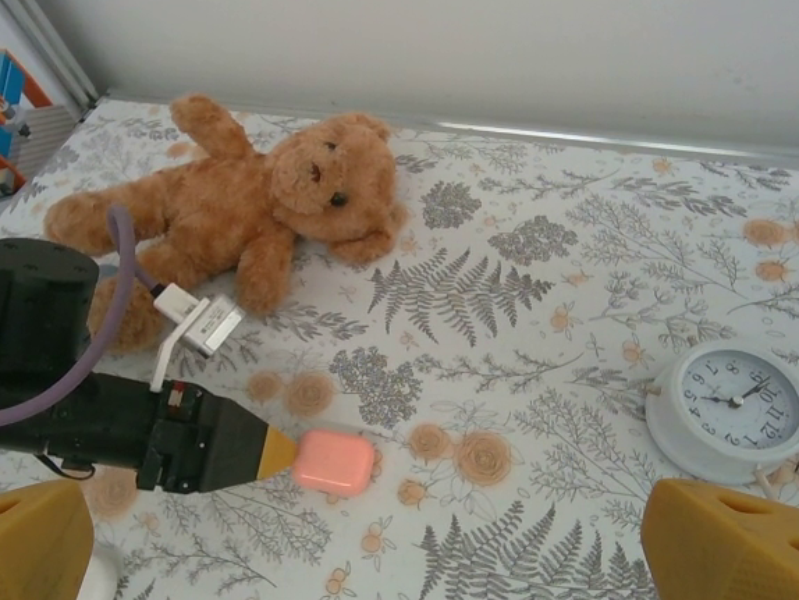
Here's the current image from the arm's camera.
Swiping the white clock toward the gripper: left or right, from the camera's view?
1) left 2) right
1)
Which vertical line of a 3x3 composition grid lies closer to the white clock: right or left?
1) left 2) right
2)
